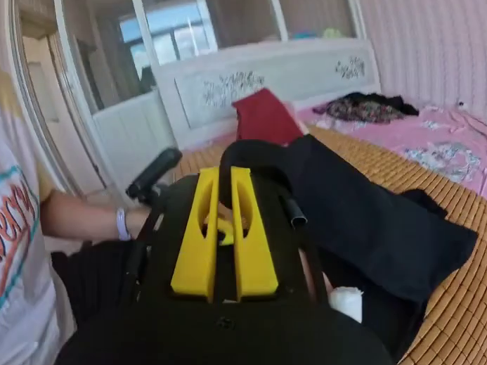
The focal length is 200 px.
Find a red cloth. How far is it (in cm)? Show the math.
Pixel: (261, 116)
Endpoints: (236, 134), (287, 110)
Span in pixels = √((287 - 236)² + (134 - 110)²) = 56 px
Real span ≈ 21.5 cm
Depth = focal length × real span / span in pixels = 200 × 21.5 / 56 = 76.8 cm
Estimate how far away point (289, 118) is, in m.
0.675
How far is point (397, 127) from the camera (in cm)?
71.6
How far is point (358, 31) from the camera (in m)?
1.204
